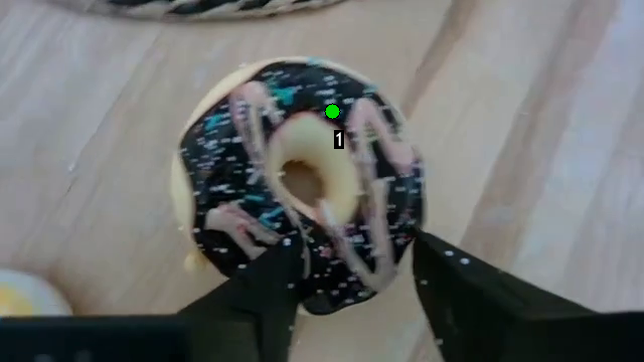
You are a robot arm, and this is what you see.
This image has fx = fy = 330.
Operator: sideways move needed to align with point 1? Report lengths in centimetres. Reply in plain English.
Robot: About 0.8 cm left, I think.
